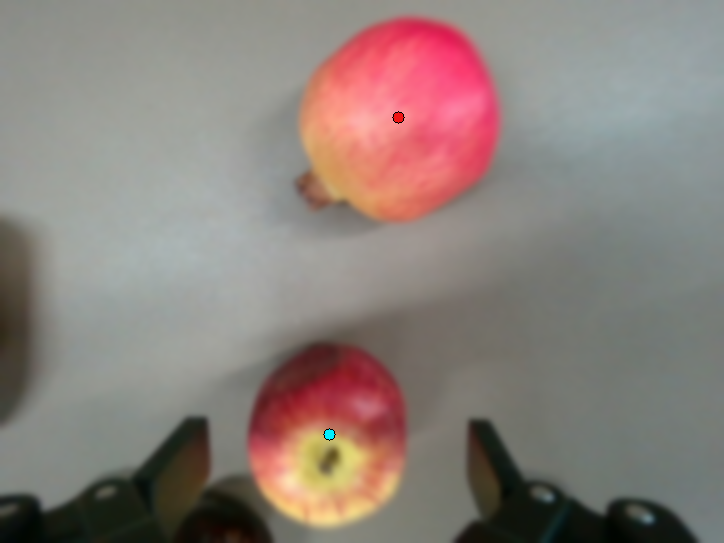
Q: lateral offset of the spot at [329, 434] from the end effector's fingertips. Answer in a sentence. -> In the left-right direction, the spot at [329, 434] is displaced from the claw by 0.003 meters left.
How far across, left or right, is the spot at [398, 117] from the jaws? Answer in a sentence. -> Seen from the wrist camera, the spot at [398, 117] is offset from the fingertips by 0.021 meters right.
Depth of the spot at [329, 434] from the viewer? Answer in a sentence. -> The picture puts the spot at [329, 434] at a depth of 0.168 meters.
